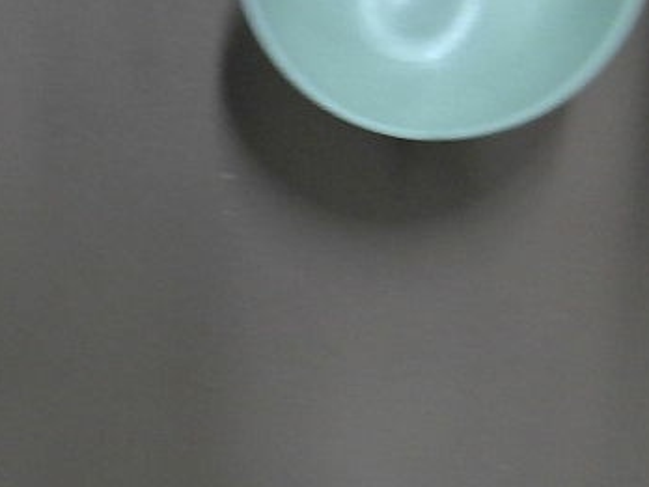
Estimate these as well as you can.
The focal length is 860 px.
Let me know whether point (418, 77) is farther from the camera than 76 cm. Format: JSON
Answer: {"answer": false}
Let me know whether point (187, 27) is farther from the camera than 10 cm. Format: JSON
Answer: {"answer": true}
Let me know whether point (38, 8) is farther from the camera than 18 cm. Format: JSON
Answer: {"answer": true}
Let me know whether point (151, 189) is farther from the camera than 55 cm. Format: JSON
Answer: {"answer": false}
